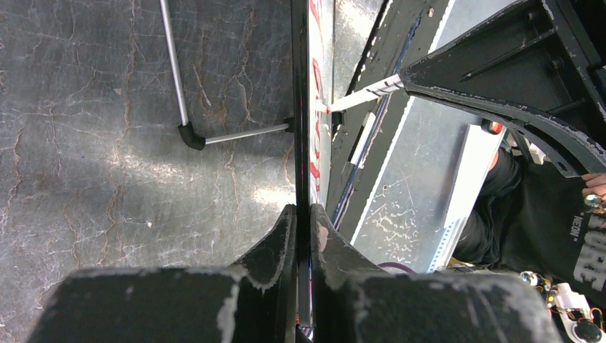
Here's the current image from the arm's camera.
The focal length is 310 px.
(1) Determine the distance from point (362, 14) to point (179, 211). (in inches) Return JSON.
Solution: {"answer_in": 11}
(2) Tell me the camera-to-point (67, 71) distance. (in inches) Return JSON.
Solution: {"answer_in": 7}
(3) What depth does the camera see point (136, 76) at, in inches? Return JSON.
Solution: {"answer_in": 8}
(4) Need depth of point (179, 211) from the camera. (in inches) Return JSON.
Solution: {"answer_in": 10}
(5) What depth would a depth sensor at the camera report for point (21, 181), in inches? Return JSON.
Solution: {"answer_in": 7}
